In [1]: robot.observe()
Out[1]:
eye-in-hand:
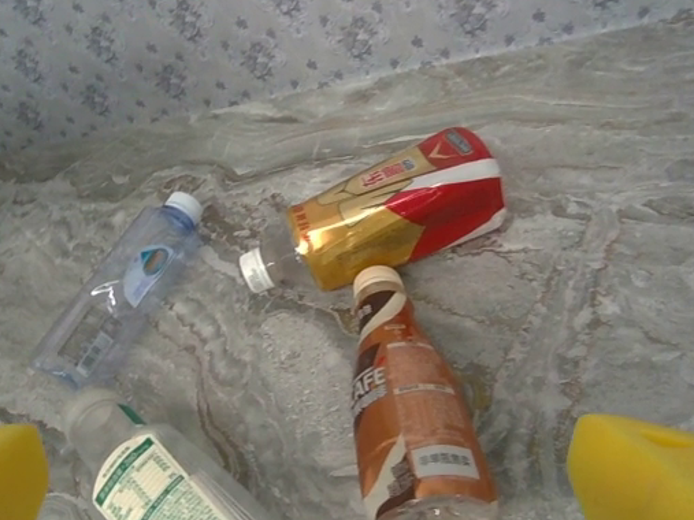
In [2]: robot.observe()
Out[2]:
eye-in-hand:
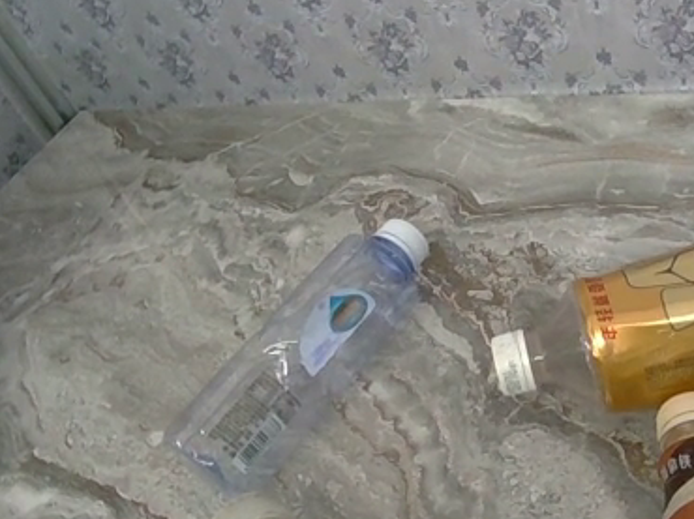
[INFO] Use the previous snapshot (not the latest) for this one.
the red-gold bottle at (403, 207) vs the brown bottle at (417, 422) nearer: The brown bottle.
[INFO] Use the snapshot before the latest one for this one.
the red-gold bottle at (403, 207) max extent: 182 millimetres.
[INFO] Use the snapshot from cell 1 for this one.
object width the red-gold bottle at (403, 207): 67 millimetres.
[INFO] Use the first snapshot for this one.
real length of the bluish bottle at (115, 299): 178 millimetres.
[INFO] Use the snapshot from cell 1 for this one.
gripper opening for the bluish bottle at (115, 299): 53 millimetres.
